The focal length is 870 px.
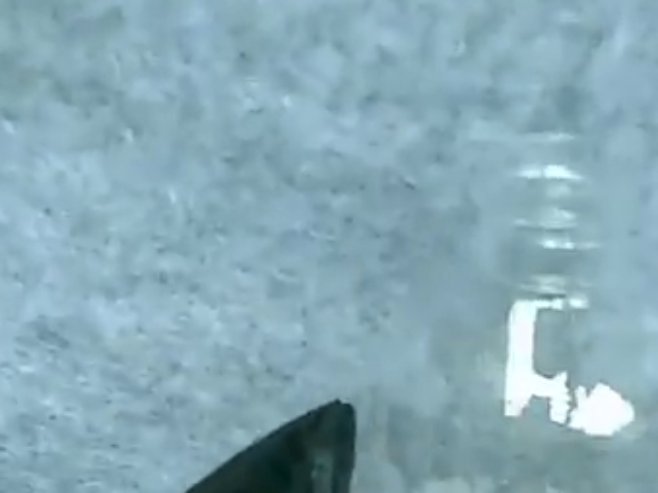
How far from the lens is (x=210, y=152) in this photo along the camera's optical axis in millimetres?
130

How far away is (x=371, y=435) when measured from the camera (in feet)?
0.48

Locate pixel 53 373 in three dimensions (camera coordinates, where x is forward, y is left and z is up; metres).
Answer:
(0.156, 0.047, -0.022)

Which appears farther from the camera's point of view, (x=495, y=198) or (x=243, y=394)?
(x=243, y=394)

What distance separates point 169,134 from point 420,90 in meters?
0.04

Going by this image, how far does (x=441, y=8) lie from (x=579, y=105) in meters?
0.02

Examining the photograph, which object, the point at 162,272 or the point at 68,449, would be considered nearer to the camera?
the point at 162,272

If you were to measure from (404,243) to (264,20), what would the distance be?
0.04 meters

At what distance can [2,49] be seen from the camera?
0.13 m

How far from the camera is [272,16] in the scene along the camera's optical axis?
118 mm

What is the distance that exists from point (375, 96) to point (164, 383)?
6.4cm

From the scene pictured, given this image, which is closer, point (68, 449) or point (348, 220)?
point (348, 220)

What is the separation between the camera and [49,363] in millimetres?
155

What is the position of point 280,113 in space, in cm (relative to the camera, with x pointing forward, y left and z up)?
(12.4, 0.7, 1.9)

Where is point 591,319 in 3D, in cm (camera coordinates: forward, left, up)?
(12.8, -3.9, -1.1)

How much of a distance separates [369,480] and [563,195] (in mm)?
62

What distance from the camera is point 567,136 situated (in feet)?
0.38

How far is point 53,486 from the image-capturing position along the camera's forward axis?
0.17 metres

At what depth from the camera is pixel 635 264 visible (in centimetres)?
12.2

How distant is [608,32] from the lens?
109 millimetres

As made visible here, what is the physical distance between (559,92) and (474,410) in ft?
0.18
